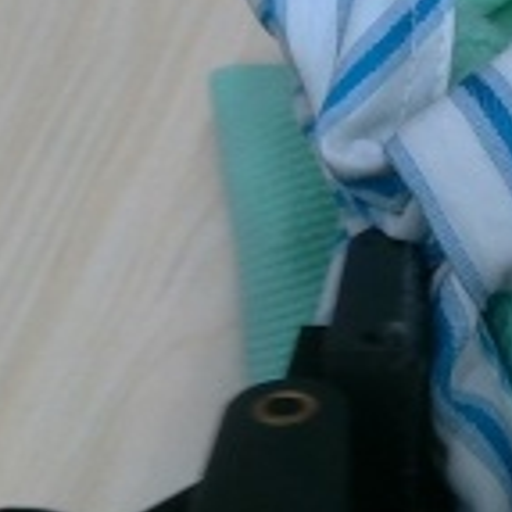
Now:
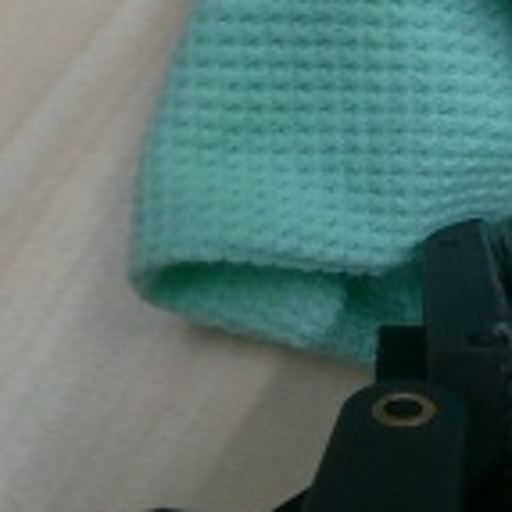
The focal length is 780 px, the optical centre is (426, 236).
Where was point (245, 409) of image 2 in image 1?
out of view
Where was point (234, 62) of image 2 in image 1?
out of view
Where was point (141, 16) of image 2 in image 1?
hidden
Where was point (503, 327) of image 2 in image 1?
on the gripper
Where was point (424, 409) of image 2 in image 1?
on the gripper
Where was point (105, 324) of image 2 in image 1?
out of view
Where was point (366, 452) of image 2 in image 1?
on the gripper
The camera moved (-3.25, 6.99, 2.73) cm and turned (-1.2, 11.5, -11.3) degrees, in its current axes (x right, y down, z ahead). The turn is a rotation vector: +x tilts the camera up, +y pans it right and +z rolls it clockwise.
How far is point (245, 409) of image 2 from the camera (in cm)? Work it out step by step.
In image 1: out of view, so can't triangulate
Depth: about 11.0 cm
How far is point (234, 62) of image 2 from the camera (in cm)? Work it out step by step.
In image 1: out of view, so can't triangulate
Depth: about 9.4 cm
